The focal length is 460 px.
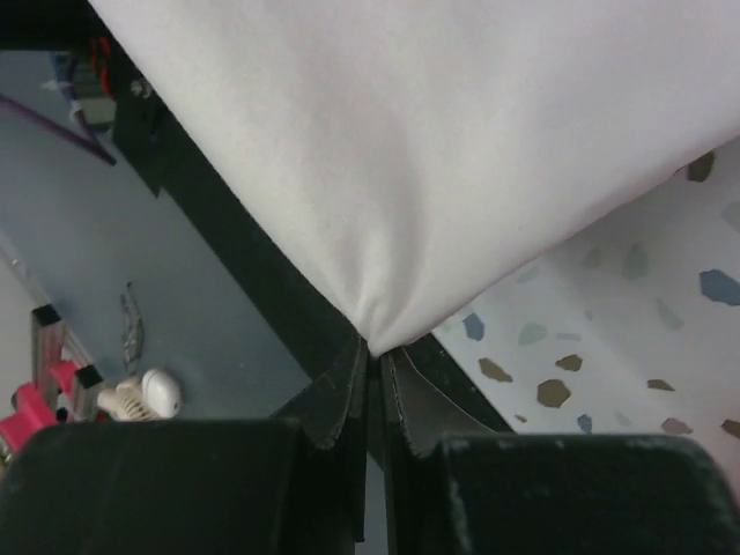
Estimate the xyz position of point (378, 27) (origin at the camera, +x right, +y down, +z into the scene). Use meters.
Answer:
(0.000, -0.077, 0.136)

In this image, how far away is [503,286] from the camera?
0.713 feet

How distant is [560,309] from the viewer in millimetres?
205

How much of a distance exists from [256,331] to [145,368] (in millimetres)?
245

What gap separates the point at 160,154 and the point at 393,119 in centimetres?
26.8

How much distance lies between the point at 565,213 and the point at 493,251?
27 millimetres

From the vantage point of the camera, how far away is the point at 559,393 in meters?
0.22

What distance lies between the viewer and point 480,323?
0.764 feet

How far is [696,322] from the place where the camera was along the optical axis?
0.569 ft

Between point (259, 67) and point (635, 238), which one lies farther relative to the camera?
point (635, 238)

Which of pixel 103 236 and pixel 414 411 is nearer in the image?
pixel 414 411

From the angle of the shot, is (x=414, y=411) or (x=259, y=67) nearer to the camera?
(x=414, y=411)

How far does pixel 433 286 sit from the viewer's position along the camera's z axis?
0.424ft

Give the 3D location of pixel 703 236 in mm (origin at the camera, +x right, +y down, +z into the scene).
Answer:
(117, -17, 162)

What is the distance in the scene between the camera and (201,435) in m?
0.03

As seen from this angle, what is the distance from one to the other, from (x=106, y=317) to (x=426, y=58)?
525mm

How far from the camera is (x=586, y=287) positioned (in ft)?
0.64

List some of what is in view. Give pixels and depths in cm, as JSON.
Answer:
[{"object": "white fabric", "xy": [394, 149], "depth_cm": 13.5}]
